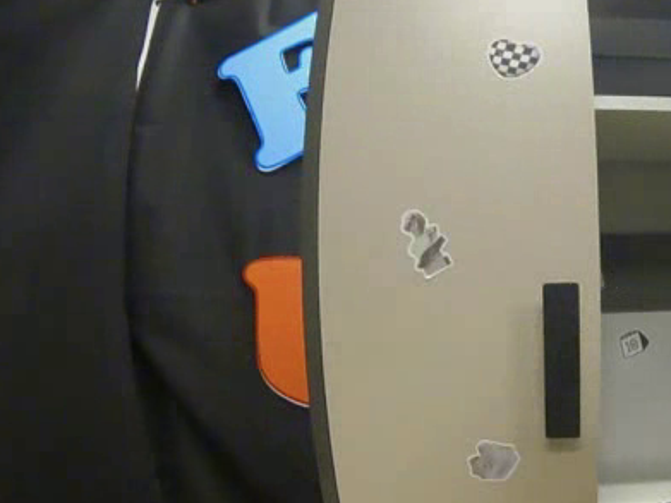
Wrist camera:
[INFO] depth reading for pixel (611, 342): 68 centimeters
[INFO] real distance pixel (378, 442) to pixel (539, 476): 15 centimeters
[INFO] pixel (534, 369) camera depth: 43 centimeters
